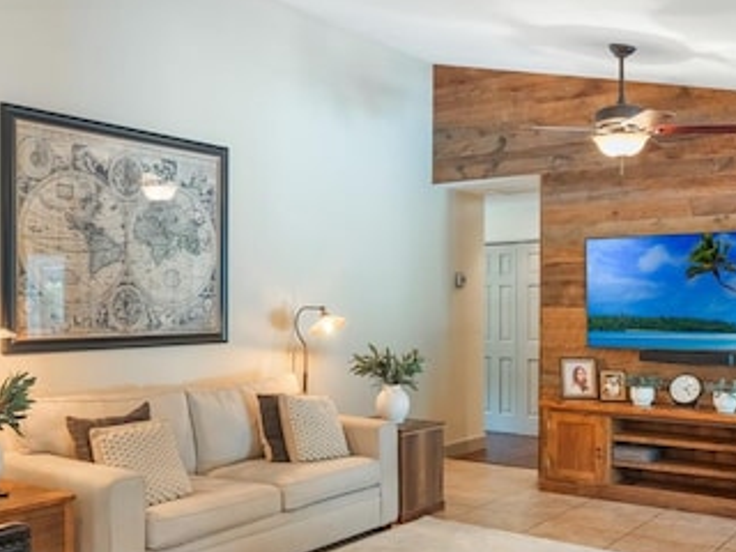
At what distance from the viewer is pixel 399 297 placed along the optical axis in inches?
271

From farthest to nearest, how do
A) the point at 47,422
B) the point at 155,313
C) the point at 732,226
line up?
the point at 732,226 > the point at 155,313 > the point at 47,422

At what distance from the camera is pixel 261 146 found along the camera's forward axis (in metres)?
5.67

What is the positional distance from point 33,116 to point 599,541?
3.93 m

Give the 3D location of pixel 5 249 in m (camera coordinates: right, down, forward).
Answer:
(-1.83, -0.13, 4.18)

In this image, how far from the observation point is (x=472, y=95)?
23.3 ft

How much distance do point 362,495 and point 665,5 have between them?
119 inches

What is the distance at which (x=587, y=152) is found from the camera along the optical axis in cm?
654

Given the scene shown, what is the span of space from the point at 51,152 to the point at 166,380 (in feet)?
4.86

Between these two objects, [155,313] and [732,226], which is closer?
[155,313]

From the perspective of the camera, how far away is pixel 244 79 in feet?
18.2

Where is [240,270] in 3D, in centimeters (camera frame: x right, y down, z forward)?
(-85, -3, 549)

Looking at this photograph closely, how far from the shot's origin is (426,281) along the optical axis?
23.7ft

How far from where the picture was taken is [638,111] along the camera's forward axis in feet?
16.6

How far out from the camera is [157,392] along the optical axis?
4.63 meters

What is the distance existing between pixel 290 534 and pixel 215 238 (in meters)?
1.94

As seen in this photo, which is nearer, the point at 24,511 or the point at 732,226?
the point at 24,511

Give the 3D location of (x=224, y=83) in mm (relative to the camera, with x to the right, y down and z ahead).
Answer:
(-928, -1229, 5408)

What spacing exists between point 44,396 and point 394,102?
3817 mm

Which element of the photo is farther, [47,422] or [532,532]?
[532,532]

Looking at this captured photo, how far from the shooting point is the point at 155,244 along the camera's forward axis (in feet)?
16.1

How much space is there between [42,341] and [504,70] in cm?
422

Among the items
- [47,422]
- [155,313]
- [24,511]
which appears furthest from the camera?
[155,313]
